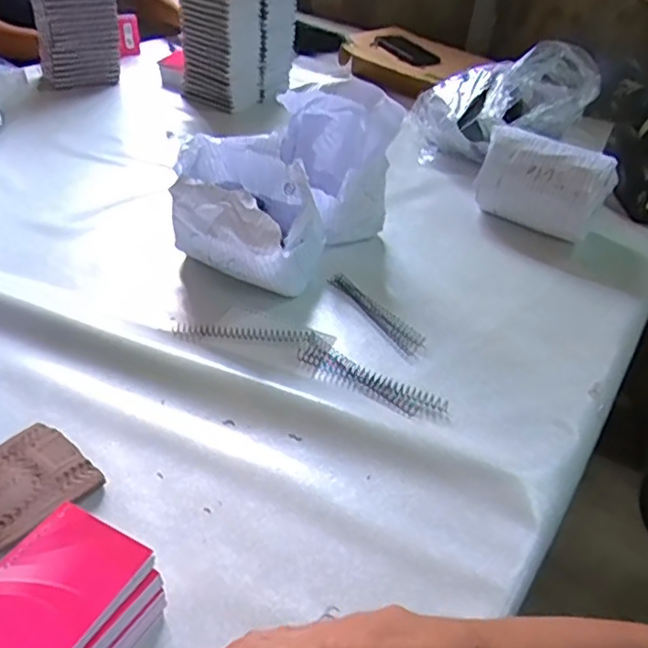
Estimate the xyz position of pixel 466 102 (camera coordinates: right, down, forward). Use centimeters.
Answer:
(24.7, -38.5, 102.7)

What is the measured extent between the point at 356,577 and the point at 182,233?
0.45 meters

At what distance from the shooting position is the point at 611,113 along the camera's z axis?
4.597 feet

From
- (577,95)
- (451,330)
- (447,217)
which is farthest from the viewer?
(577,95)

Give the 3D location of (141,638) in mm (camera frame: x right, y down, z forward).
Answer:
(-122, 210, 395)

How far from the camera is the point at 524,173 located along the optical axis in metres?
0.86

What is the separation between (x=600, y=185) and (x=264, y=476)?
61.0cm

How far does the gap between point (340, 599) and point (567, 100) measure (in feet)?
3.15

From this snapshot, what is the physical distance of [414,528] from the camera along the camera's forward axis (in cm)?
48.2

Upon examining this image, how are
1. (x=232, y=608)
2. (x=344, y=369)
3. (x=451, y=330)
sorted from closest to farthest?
1. (x=232, y=608)
2. (x=344, y=369)
3. (x=451, y=330)

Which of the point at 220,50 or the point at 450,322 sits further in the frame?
the point at 220,50

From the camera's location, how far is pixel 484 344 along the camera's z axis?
673 millimetres

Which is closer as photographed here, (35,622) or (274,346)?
(35,622)

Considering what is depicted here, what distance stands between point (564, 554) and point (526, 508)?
1015 millimetres

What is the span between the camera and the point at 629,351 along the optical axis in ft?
2.26

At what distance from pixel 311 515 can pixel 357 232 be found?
44.3 cm

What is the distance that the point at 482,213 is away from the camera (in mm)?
930

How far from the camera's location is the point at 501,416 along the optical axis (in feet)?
1.92

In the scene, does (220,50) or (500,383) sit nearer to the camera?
(500,383)

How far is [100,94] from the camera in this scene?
4.101 feet

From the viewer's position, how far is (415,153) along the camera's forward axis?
3.620ft

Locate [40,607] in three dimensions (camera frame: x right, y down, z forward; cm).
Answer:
(-17.4, 17.4, 36.3)

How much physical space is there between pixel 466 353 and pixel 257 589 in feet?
1.14
